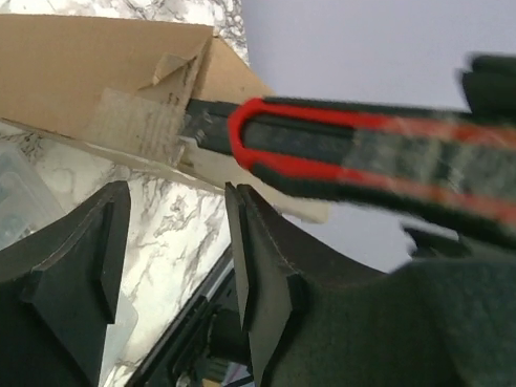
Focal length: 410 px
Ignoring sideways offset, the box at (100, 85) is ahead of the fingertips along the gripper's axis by 62 mm.
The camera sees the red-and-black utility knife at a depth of 106 mm.
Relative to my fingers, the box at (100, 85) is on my left.
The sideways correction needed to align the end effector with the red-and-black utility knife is 71 mm right.
